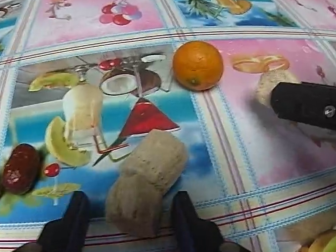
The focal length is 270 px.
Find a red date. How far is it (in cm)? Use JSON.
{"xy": [20, 169], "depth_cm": 12.8}
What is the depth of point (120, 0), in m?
0.256
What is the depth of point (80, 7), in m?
0.254
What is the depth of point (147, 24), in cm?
22.3
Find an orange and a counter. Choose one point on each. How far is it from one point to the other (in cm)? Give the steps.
Orange: pixel (197, 64), depth ~ 15.0 cm
Counter: pixel (285, 7), depth ~ 24.7 cm
Offset across the image ~ 17.0 cm
Depth offset = 24.7 - 15.0 = 9.7 cm
Total distance = sqrt(offset across the image**2 + depth offset**2) = sqrt(17.0**2 + 9.7**2) = 19.6 cm
